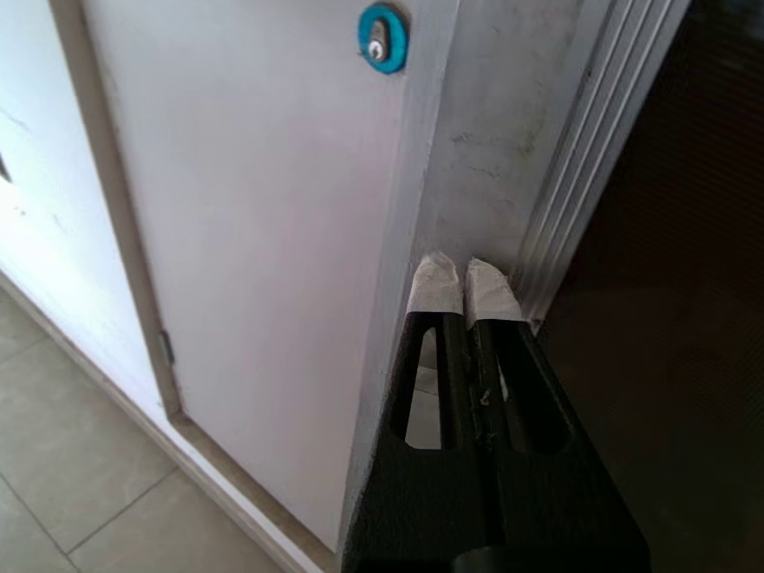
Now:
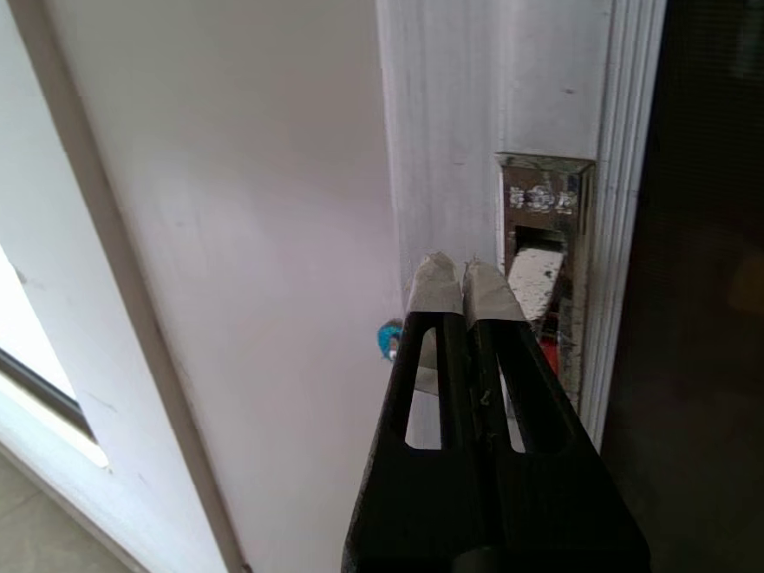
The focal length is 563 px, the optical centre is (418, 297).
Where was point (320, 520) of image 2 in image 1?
[247, 283]
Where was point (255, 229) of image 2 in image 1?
out of view
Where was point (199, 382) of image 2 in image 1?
[128, 99]
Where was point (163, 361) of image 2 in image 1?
[87, 65]
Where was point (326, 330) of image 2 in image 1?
[293, 19]
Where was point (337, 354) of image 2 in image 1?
[301, 56]
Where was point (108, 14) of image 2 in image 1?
out of view
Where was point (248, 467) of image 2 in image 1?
[175, 215]
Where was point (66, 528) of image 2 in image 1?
out of view
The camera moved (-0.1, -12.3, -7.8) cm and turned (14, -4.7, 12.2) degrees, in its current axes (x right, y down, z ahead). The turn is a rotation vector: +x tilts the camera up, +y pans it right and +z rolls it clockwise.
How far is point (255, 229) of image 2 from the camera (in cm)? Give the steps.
In image 1: out of view, so can't triangulate
Depth by eye ~ 56.9 cm
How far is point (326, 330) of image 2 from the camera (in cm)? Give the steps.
In image 1: (293, 19)
Lens distortion: small
Without the rotation = (293, 19) rotated by (-14, 4.7, -12.2) degrees = (312, 201)
Shift in y = 201 - 330 = -129 px
Pixels from centre = 201 - 297 = -96 px
Depth = (focal length * move down - pixels from centre * move ahead) / shift = (563 * (-12.3) - (-96) * (-7.8)) / (-129) = (-6924.9 - 748.8) / (-129) = -7673.7 / (-129) = 59.5 cm
